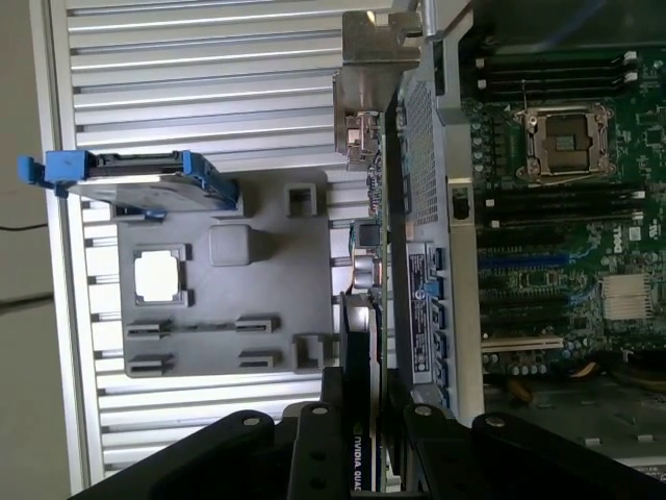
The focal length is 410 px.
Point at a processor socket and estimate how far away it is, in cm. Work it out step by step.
Pixel: (565, 135)
Endpoints: (526, 146), (606, 142)
Apparent span = √((606 − 526)² + (146 − 142)²) = 80 px
True span ≈ 8.1 cm
Distance from the camera = focal length × true span / apparent span = 410 × 8.1 / 80 = 41.5 cm
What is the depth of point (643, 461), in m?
0.268
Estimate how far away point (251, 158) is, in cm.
42.7
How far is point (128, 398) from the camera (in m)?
0.431
